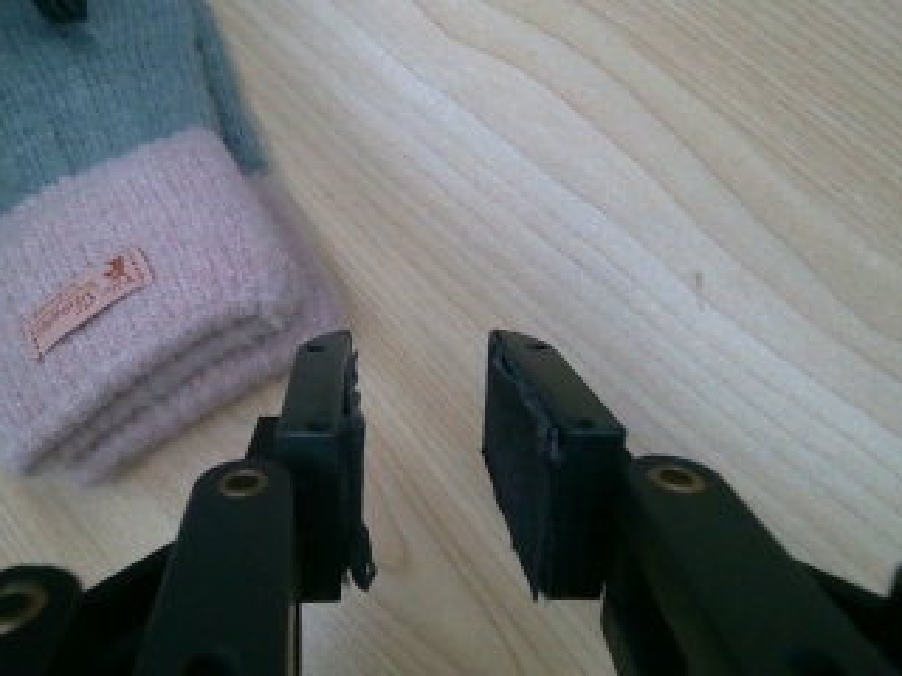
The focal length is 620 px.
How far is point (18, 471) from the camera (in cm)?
13.2
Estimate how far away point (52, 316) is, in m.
0.132
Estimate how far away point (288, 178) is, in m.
0.170
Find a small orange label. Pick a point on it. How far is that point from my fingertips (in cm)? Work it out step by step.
Where the fingertips would meet: at (416, 373), depth ≈ 11.2 cm
Small orange label: at (116, 277), depth ≈ 13.2 cm
Ahead = object depth - fingertip depth = 13.2 - 11.2 = 2.0 cm
Right of the fingertips ≈ -6.3 cm
Down from the fingertips ≈ -1.9 cm
Distance = √(ahead² + right² + down²) = √(2.0² + (-6.3)² + (-1.9)²) = 6.9 cm
